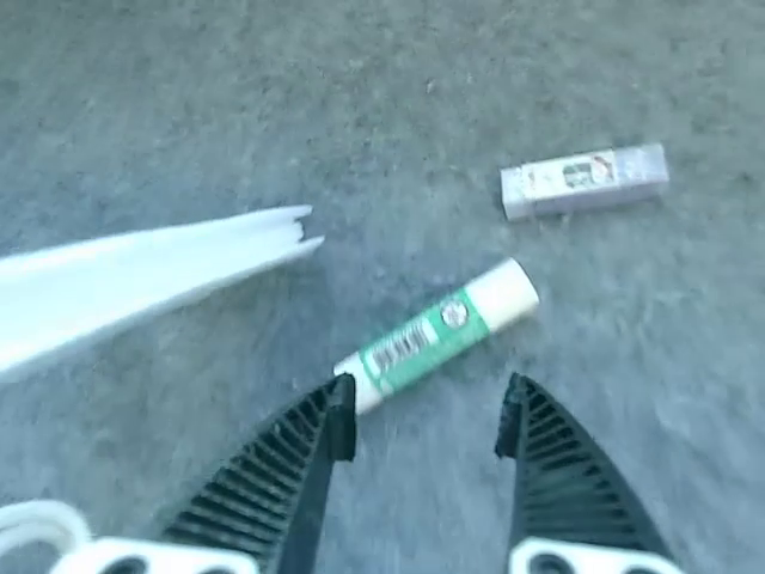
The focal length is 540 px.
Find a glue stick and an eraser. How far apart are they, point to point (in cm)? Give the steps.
Glue stick: pixel (436, 330), depth ≈ 19.6 cm
Eraser: pixel (582, 179), depth ≈ 20.0 cm
Offset in the image plane ≈ 7.8 cm
Depth offset = 20.0 - 19.6 = 0.4 cm
Distance = sqrt(offset in the image plane^2 + depth offset^2) = sqrt(7.8^2 + 0.4^2) = 7.8 cm
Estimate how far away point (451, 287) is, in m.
0.218
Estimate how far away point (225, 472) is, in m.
0.095
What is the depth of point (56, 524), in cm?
23.7
